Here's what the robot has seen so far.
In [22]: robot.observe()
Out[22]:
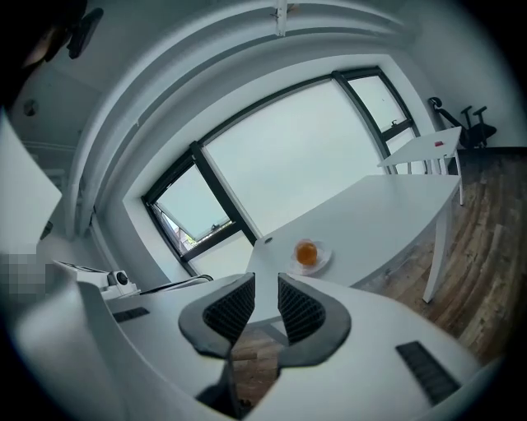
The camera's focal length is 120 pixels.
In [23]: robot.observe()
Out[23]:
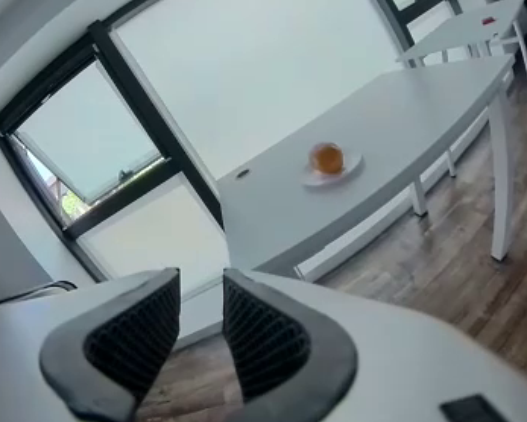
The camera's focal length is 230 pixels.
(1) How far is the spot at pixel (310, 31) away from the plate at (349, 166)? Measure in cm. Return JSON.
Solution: {"answer_cm": 109.4}
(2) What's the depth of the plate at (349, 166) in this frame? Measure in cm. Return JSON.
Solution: {"answer_cm": 48.9}
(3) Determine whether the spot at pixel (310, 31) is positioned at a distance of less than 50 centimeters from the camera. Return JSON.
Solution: {"answer": false}
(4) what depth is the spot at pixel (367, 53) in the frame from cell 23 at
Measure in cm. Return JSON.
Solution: {"answer_cm": 123.8}
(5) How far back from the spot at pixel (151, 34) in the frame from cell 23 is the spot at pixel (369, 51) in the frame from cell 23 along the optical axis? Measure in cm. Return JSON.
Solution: {"answer_cm": 38.5}
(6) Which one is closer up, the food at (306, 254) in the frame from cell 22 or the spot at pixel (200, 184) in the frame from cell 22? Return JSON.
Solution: {"answer": "food at (306, 254) in the frame from cell 22"}
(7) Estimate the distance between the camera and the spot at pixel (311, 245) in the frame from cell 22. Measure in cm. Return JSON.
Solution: {"answer_cm": 34.5}
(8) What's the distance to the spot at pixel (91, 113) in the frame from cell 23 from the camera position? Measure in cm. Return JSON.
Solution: {"answer_cm": 96.6}
